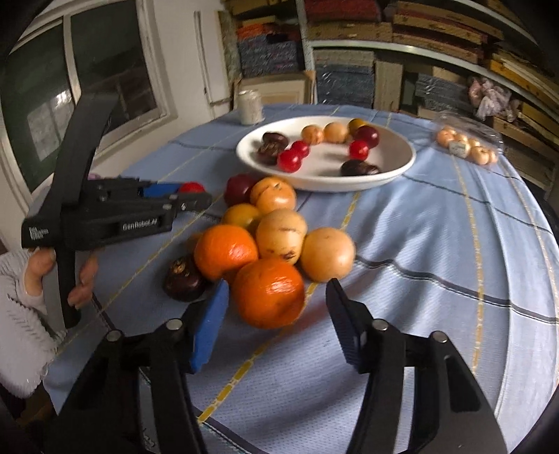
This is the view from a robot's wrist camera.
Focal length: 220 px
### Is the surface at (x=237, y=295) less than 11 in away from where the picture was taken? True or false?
True

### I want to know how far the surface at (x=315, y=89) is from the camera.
46.7 in

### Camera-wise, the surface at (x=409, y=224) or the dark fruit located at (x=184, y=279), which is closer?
The dark fruit located at (x=184, y=279)

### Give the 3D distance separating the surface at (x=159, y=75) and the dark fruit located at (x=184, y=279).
60.6 in

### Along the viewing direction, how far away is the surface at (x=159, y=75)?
39.4 in

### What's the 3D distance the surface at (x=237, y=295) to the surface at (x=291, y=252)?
1.9 in

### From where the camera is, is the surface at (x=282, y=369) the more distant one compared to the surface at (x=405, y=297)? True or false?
False

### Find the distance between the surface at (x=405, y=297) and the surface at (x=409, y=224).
3.4 in

